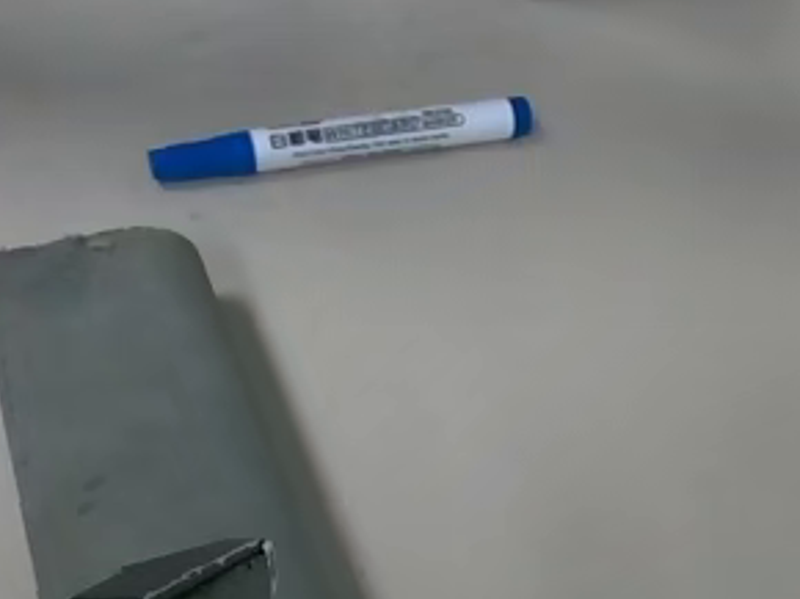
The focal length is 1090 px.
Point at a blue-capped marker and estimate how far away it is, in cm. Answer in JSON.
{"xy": [492, 120], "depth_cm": 33.1}
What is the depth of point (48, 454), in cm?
22.8
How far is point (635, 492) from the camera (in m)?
0.266
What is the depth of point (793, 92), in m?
0.382
